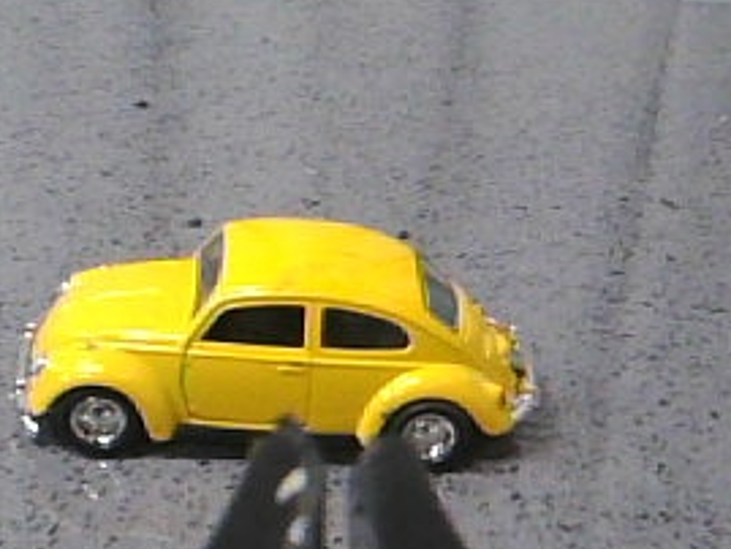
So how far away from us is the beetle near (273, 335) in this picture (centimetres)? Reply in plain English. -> The beetle near (273, 335) lies at roughly 27.6 centimetres from the camera.
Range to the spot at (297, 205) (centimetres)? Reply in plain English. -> The distance from the camera to the spot at (297, 205) is 39.6 centimetres.
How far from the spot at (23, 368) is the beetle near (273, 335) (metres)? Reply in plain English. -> The distance from the beetle near (273, 335) to the spot at (23, 368) is 0.062 metres.
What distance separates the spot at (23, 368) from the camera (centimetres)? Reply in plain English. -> From where the picture was taken, the spot at (23, 368) is about 29.9 centimetres away.
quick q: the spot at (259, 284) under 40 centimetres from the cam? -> Yes.
